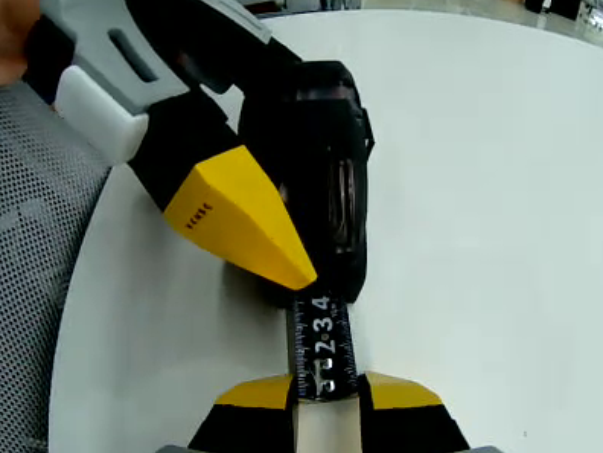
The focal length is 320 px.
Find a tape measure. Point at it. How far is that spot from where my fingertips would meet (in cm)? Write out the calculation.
Where the fingertips would meet: at (328, 371), depth: about 12.5 cm
Tape measure: at (319, 328), depth: about 11.8 cm
Forward = object depth - fingertip depth = 11.8 - 12.5 = -0.7 cm
Right of the fingertips: about -0.4 cm
Down from the fingertips: about -2.2 cm
Straight-line distance = sqrt(forward^2 + right^2 + down^2) = sqrt((-0.7)^2 + (-0.4)^2 + (-2.2)^2) = 2.3 cm
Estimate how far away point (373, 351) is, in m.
0.132
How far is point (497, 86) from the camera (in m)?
0.257
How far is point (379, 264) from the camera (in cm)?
15.8
